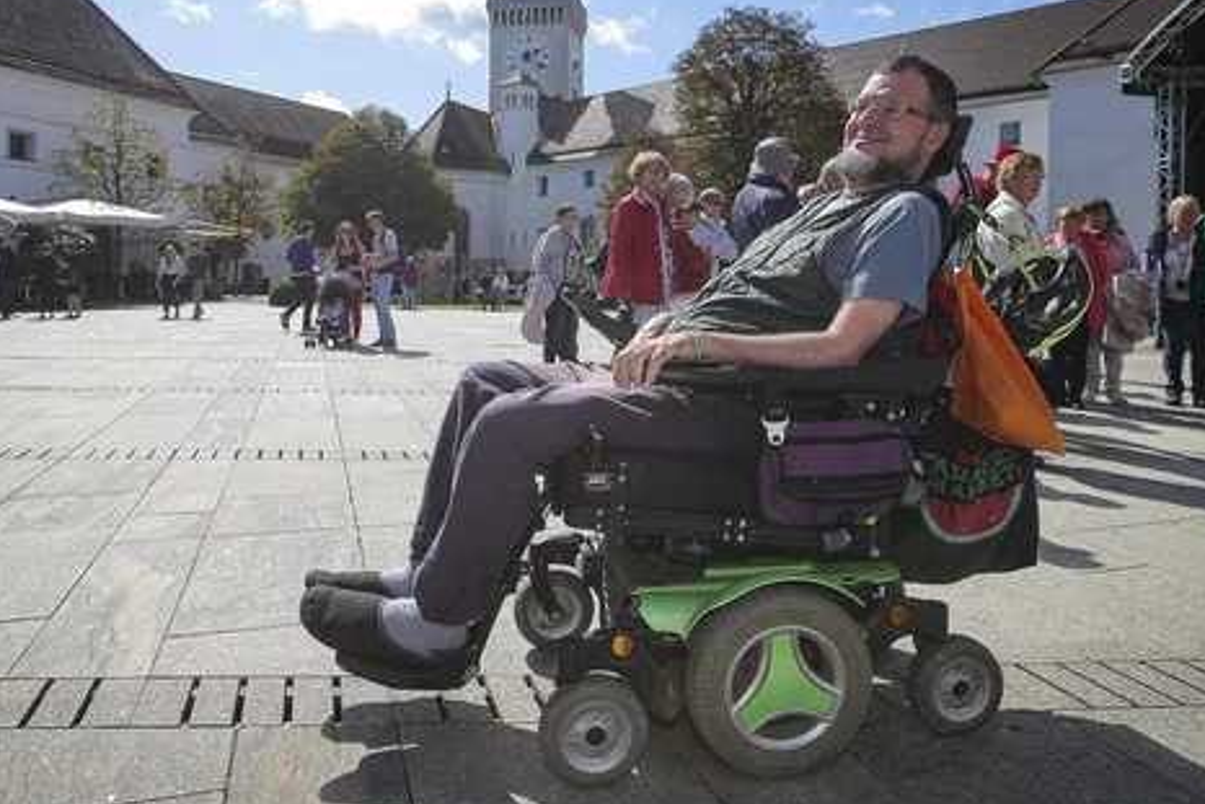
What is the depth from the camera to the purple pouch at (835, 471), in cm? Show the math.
Opposite edges: (758, 469), (913, 469)
Actual span across the line of sight ≈ 33.8 cm
Apparent span = 913 - 758 = 155 px
Focal length ≈ 930 px
Distance from the camera = focal length * actual span / apparent span = 930 * 33.8 / 155 = 202.8 cm
